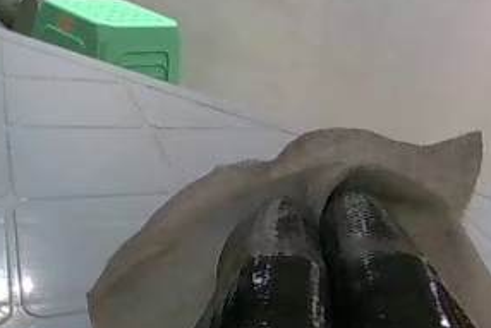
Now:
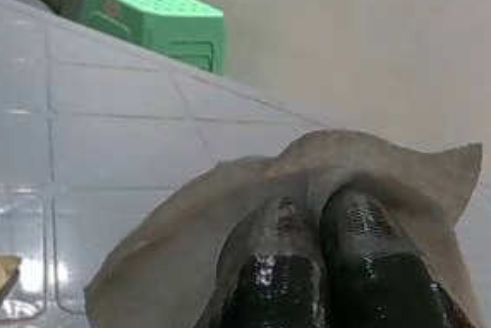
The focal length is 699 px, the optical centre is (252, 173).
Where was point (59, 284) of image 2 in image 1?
[24, 290]
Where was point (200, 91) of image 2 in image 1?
[155, 100]
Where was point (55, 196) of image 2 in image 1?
[16, 207]
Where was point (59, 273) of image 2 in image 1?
[23, 280]
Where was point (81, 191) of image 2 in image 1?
[41, 201]
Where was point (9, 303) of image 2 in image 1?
out of view
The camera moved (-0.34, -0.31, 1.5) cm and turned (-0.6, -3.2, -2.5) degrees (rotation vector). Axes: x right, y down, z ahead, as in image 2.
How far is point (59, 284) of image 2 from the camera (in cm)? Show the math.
Match in image 1: (24, 290)
Lens distortion: small
With the camera's turn undone = (24, 290) rotated by (0.6, 3.2, 2.5) degrees = (62, 272)
Parallax in y = 272 - 284 = -12 px
Pixels from centre = 272 - 173 = 99 px
Depth = (focal length * move down - pixels from centre * move ahead) / parallax = (699 * (-0.31) - 99 * 1.5) / (-12) = (-216.69 - 148.5) / (-12) = -365.19 / (-12) = 30.4 cm
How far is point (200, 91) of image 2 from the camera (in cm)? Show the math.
Match in image 1: (155, 100)
Lens distortion: small
With the camera's turn undone = (155, 100) rotated by (0.6, 3.2, 2.5) degrees = (198, 90)
Parallax in x = 198 - 200 = -2 px, too small to triangulate
Estimated depth: about 60.8 cm
